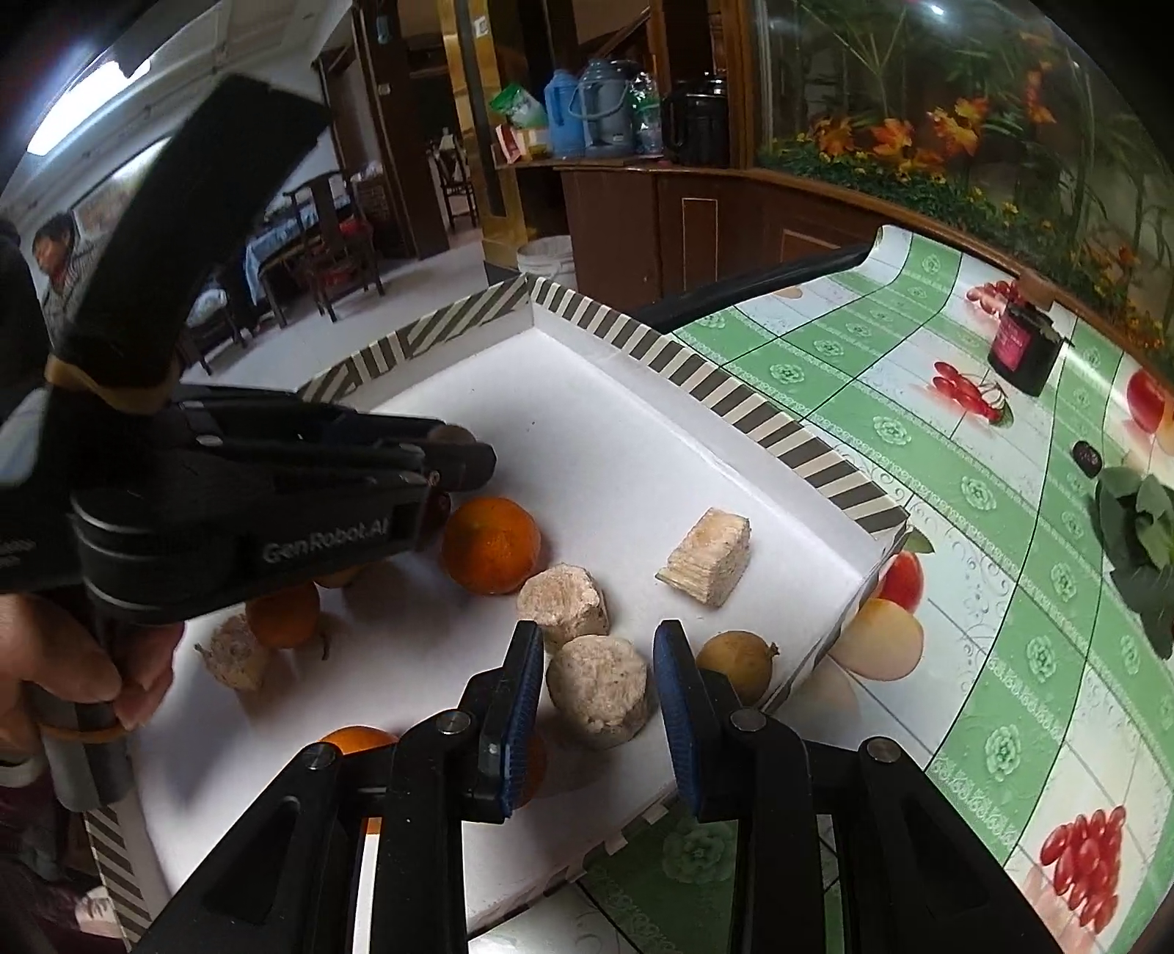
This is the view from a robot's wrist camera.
- If the orange at pixel (489,543) is struck on the side facing away from the small yellow-brown fruit at pixel (736,658), which way does it get knocked from the camera's view, right or left?
= right
- If the picture were reflected across its vertical centre line, is the small yellow-brown fruit at pixel (736,658) then to the right or left of the orange at pixel (489,543)?
= left
